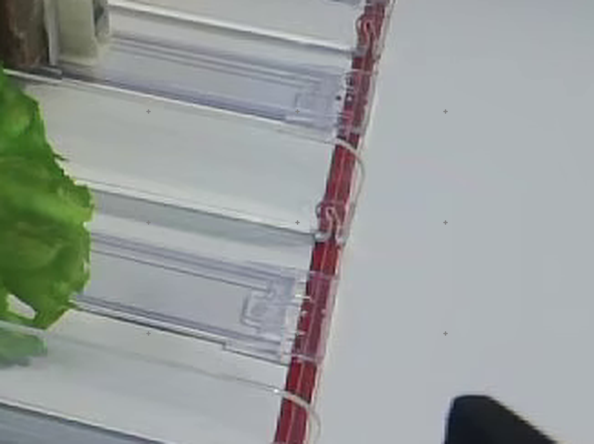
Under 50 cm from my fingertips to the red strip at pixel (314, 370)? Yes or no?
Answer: Yes
